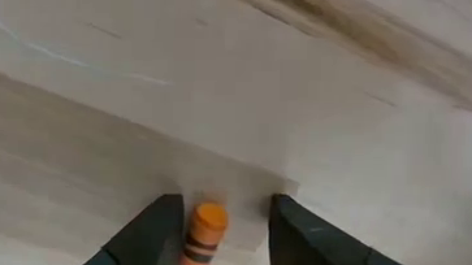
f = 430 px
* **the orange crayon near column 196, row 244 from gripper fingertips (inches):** 0.4
